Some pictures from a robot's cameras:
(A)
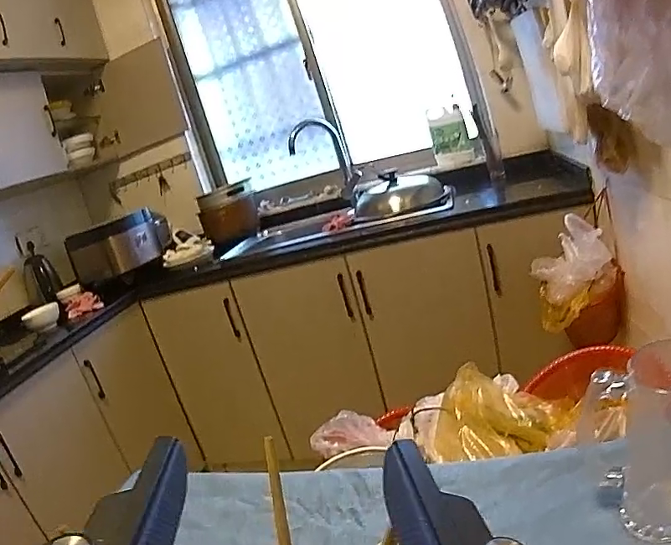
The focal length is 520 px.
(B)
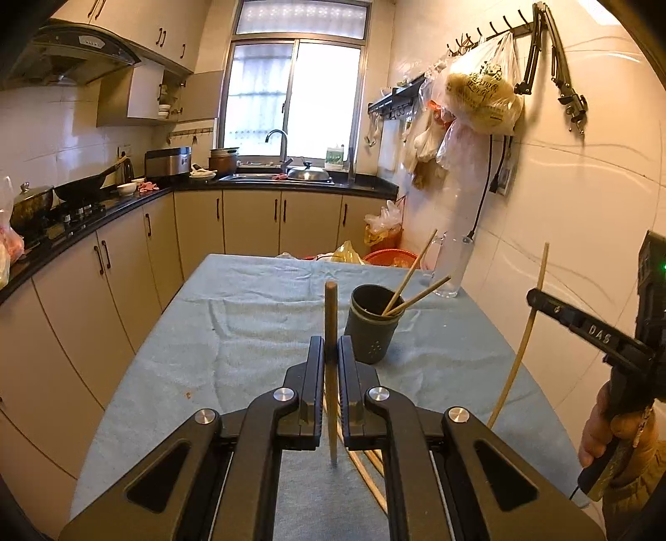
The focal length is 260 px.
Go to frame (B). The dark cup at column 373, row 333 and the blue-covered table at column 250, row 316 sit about 0.7 ft from each other.
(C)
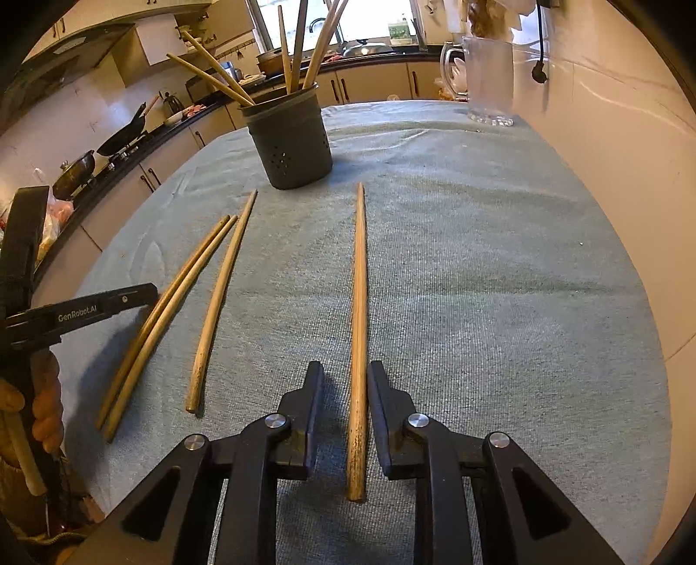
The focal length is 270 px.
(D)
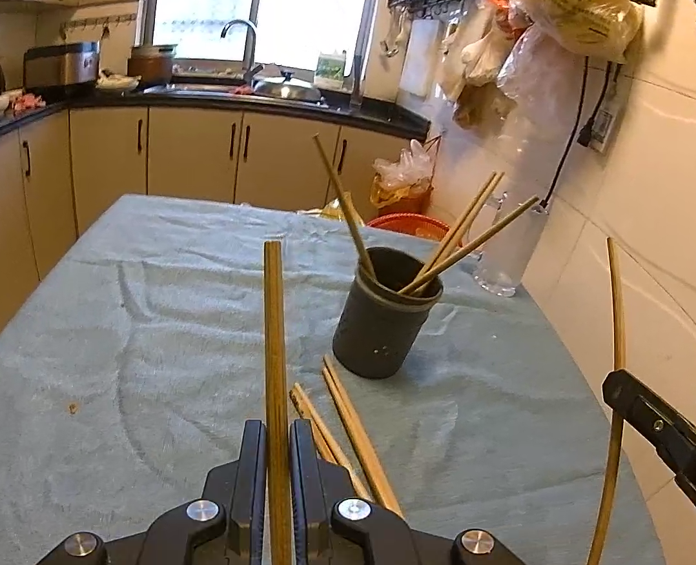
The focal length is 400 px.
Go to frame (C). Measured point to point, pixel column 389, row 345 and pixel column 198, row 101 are 6.2 ft apart.
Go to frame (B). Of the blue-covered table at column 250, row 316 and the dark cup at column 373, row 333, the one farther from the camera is the blue-covered table.
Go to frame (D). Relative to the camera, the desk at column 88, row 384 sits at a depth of 0.9 ft.
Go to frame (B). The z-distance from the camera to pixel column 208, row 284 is 1.7 ft.
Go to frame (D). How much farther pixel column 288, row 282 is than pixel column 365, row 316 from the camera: 0.4 ft.
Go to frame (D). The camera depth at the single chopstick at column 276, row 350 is 0.4 ft.
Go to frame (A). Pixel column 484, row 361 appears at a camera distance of 4.7 ft.
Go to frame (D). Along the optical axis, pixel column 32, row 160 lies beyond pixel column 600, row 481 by 2.3 ft.
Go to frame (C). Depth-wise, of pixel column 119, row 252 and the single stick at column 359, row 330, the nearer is the single stick at column 359, row 330.
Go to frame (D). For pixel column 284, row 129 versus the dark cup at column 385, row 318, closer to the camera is the dark cup at column 385, row 318.
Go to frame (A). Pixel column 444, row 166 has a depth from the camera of 6.0 ft.
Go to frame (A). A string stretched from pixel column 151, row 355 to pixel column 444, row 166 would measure 4.1 ft.
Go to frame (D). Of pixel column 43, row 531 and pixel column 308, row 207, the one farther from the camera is pixel column 308, row 207.
